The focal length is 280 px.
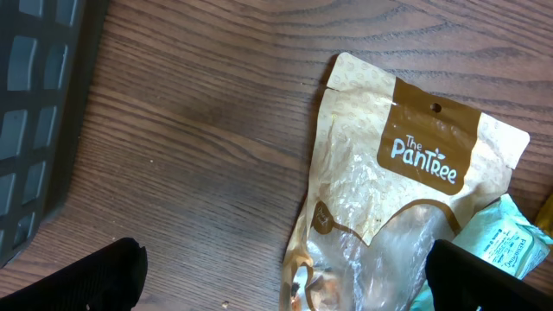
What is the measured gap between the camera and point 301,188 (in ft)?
0.72

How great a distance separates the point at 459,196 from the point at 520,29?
121mm

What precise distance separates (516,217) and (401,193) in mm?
71

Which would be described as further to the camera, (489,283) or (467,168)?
(467,168)

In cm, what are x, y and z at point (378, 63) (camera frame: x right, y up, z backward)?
(7.2, 6.6, -19.7)

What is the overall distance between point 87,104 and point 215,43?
0.11m

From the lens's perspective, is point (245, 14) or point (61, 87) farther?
point (245, 14)

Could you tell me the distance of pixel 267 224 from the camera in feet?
0.75

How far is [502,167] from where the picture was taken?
20.2cm

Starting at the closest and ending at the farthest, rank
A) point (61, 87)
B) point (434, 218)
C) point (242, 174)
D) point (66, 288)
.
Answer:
point (66, 288) < point (61, 87) < point (434, 218) < point (242, 174)

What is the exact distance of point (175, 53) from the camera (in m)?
0.20

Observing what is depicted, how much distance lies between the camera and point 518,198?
21.4 cm

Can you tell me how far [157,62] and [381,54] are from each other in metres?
0.16

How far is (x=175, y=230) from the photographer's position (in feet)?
0.77

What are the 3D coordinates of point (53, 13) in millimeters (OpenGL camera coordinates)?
(-114, 73, -141)

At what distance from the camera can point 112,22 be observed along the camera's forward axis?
0.20 metres

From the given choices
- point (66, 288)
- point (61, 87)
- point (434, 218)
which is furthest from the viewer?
point (434, 218)

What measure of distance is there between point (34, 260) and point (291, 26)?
0.30 meters

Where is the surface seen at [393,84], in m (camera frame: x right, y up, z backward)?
(0.079, 0.049, -0.189)

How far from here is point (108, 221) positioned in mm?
236

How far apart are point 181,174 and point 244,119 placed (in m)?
0.07

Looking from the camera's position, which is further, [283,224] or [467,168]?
[283,224]

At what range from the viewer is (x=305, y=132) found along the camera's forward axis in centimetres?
21.1
